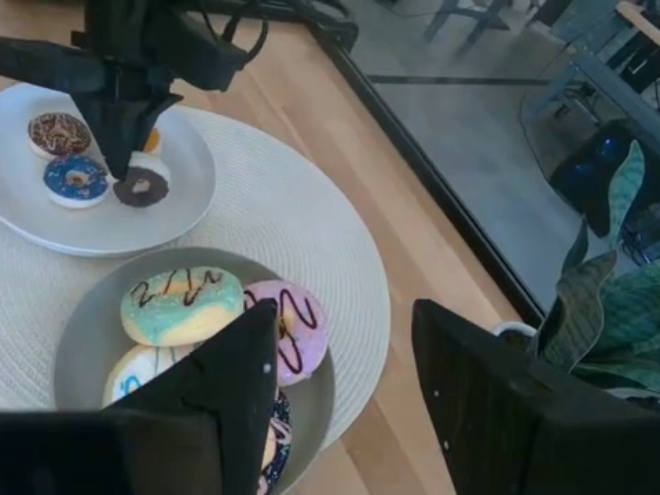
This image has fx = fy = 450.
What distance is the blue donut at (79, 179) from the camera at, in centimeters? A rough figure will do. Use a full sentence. The blue donut at (79, 179) appears at a camera distance of 35 cm.
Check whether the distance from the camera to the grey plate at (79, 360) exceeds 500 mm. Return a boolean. false
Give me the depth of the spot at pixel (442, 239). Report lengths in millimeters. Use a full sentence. From the lens, the spot at pixel (442, 239) is about 540 mm away.
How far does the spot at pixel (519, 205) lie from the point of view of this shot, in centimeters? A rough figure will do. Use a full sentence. The distance between the lens and the spot at pixel (519, 205) is 243 cm.
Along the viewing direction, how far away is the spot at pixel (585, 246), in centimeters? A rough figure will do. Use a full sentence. The distance between the lens and the spot at pixel (585, 246) is 34 cm.
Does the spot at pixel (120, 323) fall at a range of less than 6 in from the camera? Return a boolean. false
